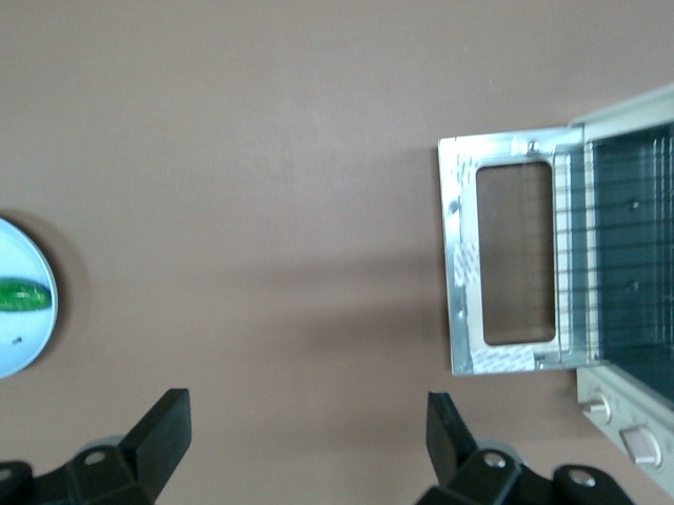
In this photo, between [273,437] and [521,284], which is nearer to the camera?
[521,284]

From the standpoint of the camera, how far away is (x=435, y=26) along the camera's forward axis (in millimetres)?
490

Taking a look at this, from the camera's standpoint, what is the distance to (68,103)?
0.510m

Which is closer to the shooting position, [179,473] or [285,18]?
[285,18]

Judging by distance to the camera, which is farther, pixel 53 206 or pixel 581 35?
pixel 53 206

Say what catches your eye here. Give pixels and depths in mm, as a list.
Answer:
- door [459,284]: 494 mm

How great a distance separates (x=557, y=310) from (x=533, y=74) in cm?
29.2

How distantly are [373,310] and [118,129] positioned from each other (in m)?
0.402

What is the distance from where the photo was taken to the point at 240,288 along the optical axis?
1.759 feet

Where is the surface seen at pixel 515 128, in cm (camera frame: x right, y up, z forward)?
(21.7, 15.5, 50.3)

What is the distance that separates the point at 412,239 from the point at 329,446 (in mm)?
310

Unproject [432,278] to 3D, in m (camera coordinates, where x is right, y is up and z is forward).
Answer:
(0.118, -0.033, 0.531)

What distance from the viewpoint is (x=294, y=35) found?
0.495m

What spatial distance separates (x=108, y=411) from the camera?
0.563m

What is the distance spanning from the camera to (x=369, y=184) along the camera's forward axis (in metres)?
0.516

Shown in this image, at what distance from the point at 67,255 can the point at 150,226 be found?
0.394ft

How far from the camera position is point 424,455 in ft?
1.845

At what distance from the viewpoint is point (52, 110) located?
51.2 cm
